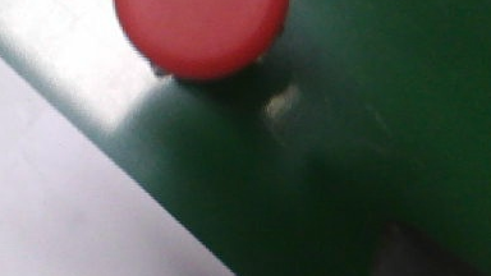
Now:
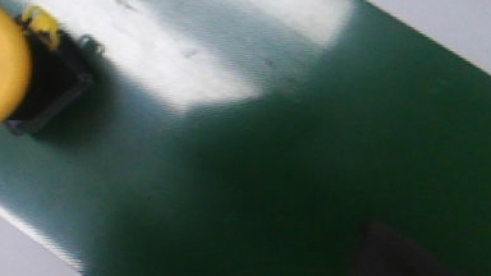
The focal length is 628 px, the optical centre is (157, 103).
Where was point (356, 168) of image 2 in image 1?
out of view
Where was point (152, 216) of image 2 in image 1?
[347, 225]
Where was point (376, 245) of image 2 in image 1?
on the gripper
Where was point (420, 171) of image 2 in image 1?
out of view
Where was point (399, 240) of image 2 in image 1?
on the gripper
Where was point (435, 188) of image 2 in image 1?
out of view
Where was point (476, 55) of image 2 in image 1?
out of view
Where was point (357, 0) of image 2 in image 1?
out of view
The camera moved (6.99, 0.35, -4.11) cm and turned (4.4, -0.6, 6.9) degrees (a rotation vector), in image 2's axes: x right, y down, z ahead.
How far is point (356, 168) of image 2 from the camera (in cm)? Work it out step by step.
Same point in image 1: out of view, so can't triangulate
Depth by eye ≈ 23.1 cm
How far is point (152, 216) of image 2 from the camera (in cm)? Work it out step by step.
Same point in image 1: (347, 225)
Lens distortion: small
Without the rotation = (347, 225) rotated by (-4.4, 0.6, -6.9) degrees = (374, 251)
Disparity in x = 374 − 152 = 222 px
Pixels from centre = 374 − 157 = 217 px
Depth = (focal length × move right − pixels from centre × move ahead) ÷ disparity = (628 × 6.99 − 217 × (-4.11)) ÷ 222 = (4389.72 − (-891.87)) ÷ 222 = 5281.59 ÷ 222 = 23.8 cm
